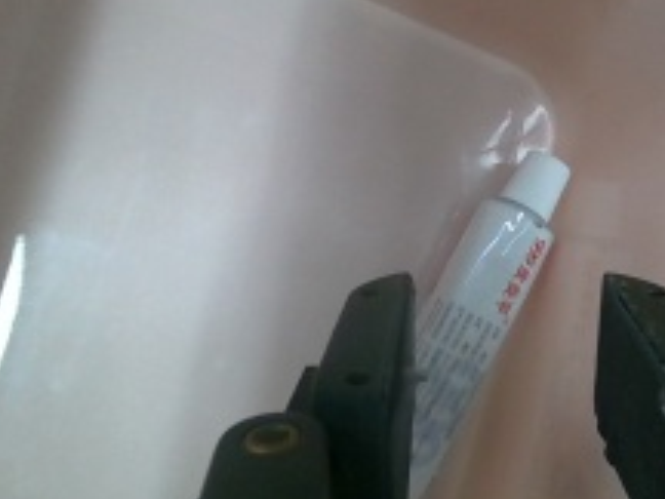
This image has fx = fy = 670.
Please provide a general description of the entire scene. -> A white tube with a white cap and red and dark printing lies diagonally in what appears to be a smooth, pale container. Two dark gripper jaws extend into the lower part of the view, one on either side of the tube. The background is whitish on the left and pinkish-beige on the right, with a few bright reflections.
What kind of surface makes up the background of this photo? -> A smooth, pale, slightly glossy surface
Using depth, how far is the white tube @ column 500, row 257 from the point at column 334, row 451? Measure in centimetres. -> about 11.0 cm
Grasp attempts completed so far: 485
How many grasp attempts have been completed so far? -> 485 grasp attempts
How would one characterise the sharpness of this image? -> Soft and somewhat blurry
